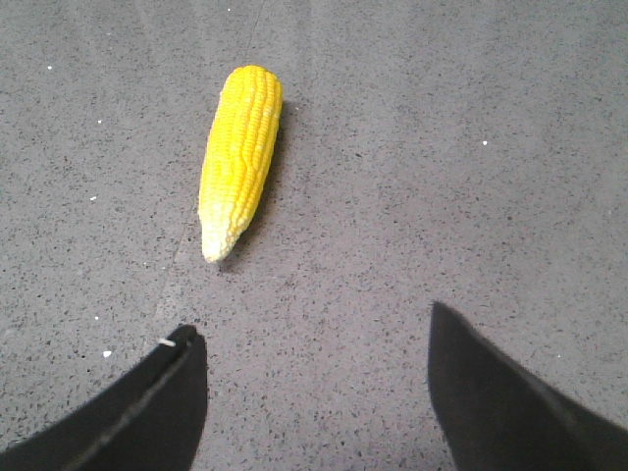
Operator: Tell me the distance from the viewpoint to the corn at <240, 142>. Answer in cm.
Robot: 34.9
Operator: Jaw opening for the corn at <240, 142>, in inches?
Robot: 1.8
